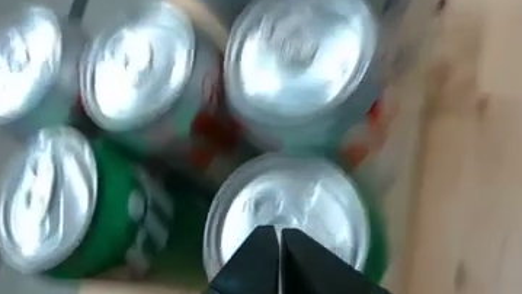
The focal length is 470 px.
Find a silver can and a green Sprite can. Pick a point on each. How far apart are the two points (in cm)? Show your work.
Silver can: at (25, 67), depth ≈ 21.5 cm
Green Sprite can: at (80, 204), depth ≈ 17.7 cm
Difference across the image ≈ 7.0 cm
Depth difference = 21.5 − 17.7 = 3.8 cm
Total distance = √(difference across the image² + depth difference²) = √(7.0² + 3.8²) = 8.0 cm
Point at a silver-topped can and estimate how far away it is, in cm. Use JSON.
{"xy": [151, 66], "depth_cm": 19.0}
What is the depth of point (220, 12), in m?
0.228
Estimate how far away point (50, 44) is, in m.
0.214
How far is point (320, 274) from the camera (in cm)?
7.9
